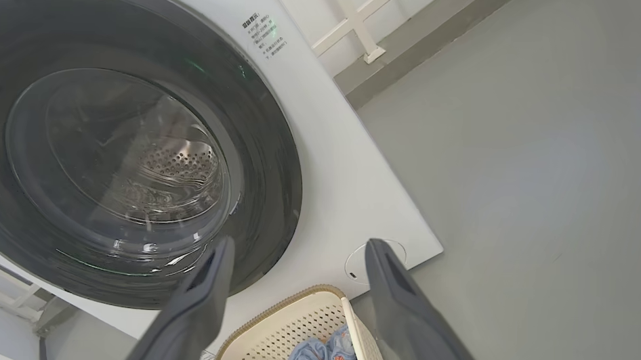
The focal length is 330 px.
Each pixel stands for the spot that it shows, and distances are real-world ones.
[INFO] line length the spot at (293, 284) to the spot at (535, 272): 36.3 centimeters
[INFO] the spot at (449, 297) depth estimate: 54.0 centimeters
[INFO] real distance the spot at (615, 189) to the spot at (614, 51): 35.9 centimeters
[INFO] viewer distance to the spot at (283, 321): 56.3 centimeters
